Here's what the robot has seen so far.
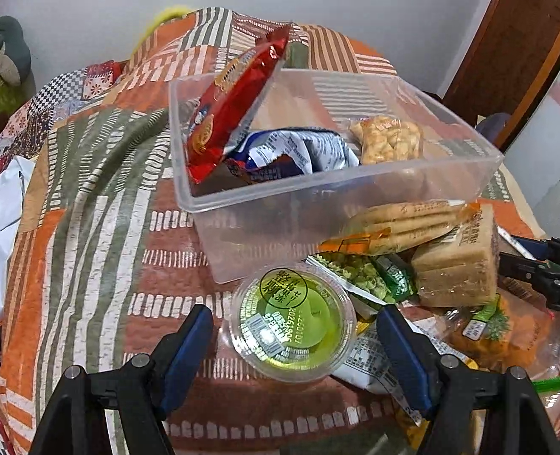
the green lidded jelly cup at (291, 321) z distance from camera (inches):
4.3
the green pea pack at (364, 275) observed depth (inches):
5.4
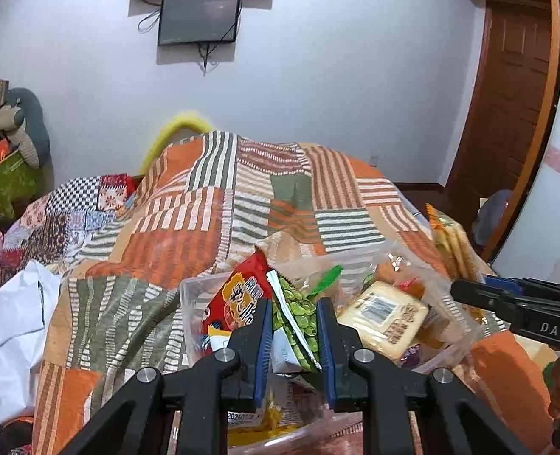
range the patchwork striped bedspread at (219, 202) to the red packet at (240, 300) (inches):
12.1
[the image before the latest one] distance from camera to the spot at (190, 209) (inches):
3.7
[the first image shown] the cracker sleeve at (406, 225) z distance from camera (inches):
4.9
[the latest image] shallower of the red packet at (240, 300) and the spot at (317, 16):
red packet at (240, 300)
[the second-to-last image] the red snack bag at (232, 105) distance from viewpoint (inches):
5.7
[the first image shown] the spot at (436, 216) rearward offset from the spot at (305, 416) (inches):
1.0
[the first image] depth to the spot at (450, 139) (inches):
8.2
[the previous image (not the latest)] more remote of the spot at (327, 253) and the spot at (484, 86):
spot at (484, 86)
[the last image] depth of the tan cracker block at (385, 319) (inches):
6.7
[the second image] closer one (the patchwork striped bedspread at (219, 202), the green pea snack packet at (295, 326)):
green pea snack packet
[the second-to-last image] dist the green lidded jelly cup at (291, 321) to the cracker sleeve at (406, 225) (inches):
3.0
